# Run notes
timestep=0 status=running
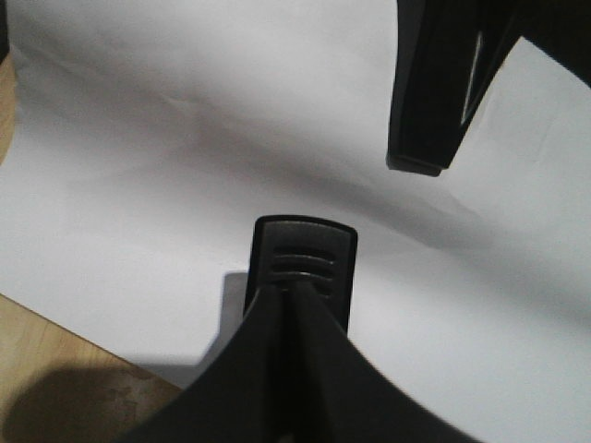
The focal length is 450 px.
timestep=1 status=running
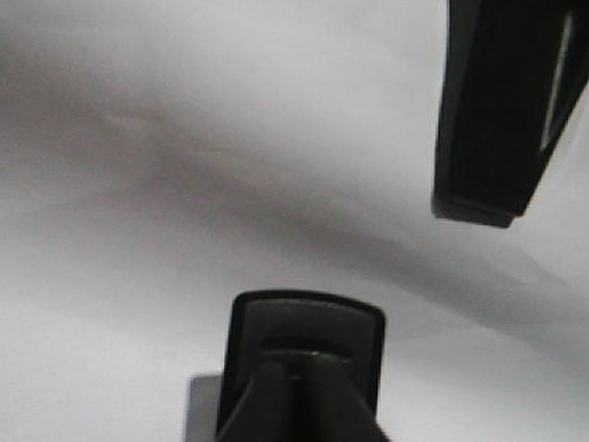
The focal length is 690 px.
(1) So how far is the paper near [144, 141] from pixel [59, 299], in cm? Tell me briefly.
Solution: They're about 5.6 cm apart.
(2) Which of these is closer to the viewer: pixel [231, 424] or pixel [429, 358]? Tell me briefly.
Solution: It's pixel [231, 424].
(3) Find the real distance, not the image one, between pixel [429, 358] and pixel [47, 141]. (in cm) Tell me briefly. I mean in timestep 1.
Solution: Best guess: 13.6 cm.
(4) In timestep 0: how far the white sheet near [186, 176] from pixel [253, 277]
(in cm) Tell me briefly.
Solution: approx 9.8 cm
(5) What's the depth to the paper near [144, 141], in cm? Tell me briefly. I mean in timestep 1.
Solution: 22.1 cm, roughly.
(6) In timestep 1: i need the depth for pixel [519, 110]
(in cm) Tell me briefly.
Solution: Approximately 16.0 cm.
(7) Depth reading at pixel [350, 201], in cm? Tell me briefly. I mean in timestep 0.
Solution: The depth is 22.5 cm.
